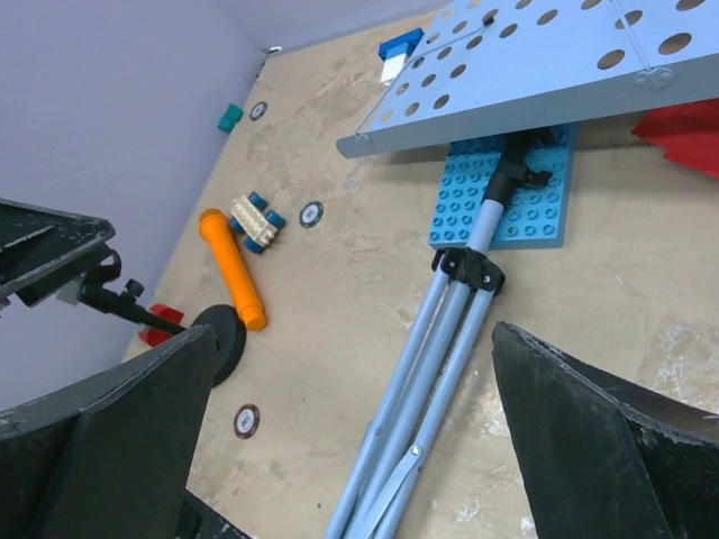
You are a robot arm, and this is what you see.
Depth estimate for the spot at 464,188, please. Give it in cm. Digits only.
49.5
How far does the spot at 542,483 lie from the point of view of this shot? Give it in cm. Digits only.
11.0
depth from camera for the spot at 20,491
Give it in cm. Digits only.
6.3
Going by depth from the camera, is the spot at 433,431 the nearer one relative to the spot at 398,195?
yes
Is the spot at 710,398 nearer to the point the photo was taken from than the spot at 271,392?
yes
